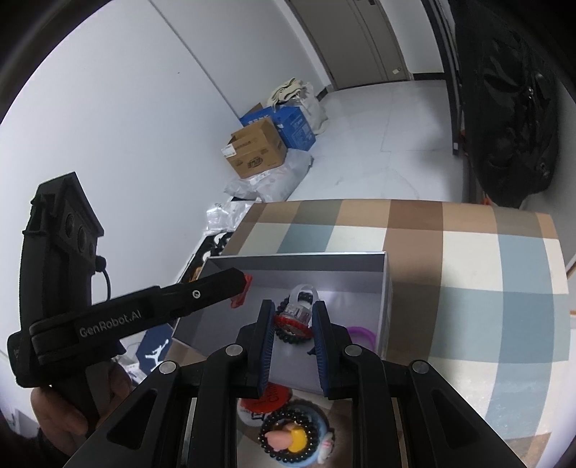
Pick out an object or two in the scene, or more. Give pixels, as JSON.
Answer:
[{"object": "clear-handled trinket", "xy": [298, 307]}]

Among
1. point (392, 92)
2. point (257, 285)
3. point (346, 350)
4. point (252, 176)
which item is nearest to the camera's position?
point (346, 350)

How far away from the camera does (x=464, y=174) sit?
26.38 inches

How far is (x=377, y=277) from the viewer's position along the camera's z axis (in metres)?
0.16

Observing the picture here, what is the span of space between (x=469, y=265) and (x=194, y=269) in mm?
1045

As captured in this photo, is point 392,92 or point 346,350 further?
point 392,92

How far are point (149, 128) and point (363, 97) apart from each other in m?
1.66

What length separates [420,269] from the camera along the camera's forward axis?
0.590 ft

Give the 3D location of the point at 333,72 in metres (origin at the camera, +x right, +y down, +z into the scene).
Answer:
(0.416, -1.846, 1.738)

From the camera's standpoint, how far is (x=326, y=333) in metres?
0.09

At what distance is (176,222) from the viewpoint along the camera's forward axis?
0.94 m

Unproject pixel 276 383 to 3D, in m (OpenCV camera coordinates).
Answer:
(-0.015, 0.116, 0.168)

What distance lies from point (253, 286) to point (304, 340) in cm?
9.3

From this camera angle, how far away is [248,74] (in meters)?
1.11

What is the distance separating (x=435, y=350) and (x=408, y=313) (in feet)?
0.14

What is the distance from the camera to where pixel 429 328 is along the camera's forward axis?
147mm

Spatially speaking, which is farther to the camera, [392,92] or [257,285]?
[392,92]

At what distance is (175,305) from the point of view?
98 millimetres
